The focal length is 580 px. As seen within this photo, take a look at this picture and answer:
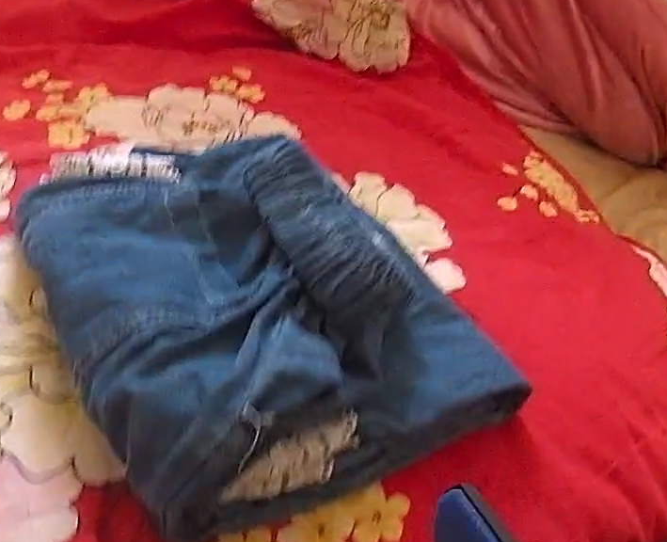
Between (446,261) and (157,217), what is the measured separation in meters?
0.186

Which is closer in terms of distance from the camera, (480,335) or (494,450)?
(494,450)

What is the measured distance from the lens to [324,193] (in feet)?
0.817

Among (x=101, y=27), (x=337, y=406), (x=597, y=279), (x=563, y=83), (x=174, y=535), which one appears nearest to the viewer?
(x=174, y=535)

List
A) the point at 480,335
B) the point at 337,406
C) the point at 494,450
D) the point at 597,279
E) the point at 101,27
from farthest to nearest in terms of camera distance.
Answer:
the point at 101,27
the point at 597,279
the point at 480,335
the point at 494,450
the point at 337,406

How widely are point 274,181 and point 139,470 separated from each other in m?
0.141

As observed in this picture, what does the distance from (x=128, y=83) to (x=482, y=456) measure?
385 mm

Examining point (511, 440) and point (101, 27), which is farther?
point (101, 27)

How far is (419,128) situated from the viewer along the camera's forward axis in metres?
0.512

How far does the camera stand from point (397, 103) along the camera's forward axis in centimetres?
52.6

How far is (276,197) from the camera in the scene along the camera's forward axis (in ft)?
0.814

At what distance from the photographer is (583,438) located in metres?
0.264

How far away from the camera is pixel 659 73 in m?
0.550

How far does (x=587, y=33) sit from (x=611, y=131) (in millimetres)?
130

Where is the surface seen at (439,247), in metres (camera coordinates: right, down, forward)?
(0.068, -0.015, 0.368)

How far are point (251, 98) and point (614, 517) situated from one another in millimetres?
405

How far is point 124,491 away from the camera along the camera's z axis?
179mm

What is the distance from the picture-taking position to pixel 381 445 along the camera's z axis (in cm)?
21.0

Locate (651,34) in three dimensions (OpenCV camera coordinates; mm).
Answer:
(357, -257, 524)

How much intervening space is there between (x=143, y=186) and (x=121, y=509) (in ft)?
0.483

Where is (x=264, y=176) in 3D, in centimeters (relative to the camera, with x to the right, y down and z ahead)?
(-3.0, -4.2, 25.7)

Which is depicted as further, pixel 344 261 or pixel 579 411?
pixel 579 411

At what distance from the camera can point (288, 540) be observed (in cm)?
18.5
